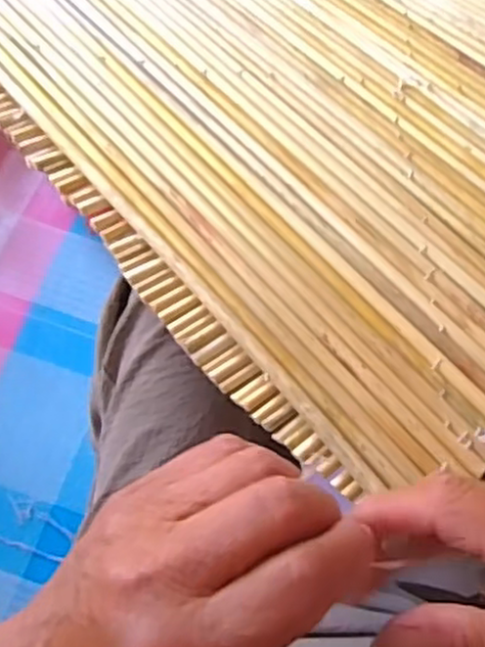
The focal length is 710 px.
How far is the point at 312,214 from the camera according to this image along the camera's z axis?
0.430 metres

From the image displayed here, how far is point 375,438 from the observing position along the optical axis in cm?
36.3

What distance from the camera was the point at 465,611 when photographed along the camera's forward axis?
8.47 inches

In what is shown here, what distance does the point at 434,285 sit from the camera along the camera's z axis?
0.400 meters

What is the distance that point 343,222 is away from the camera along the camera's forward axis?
426mm

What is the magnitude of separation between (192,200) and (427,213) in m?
0.144

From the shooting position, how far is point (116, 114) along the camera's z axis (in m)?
0.474

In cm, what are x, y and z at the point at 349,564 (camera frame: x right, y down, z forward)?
(3.2, 7.0, 20.7)

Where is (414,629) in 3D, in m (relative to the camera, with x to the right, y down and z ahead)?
(0.054, 0.094, 0.214)

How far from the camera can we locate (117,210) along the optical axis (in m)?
0.435

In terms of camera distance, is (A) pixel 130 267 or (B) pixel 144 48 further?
(B) pixel 144 48

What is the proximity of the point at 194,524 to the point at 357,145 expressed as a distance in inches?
12.30

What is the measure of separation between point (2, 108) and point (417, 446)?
33.6cm

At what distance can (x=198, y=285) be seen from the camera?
0.411m

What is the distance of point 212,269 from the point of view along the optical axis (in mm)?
414

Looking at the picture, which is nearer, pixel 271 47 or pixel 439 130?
pixel 439 130

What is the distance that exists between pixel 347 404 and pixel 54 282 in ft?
1.911

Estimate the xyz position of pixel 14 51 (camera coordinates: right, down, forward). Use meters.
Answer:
(-0.145, -0.181, 0.496)

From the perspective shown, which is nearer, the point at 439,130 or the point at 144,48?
the point at 439,130

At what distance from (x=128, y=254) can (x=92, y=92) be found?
12.5cm

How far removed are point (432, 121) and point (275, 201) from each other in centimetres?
12.7
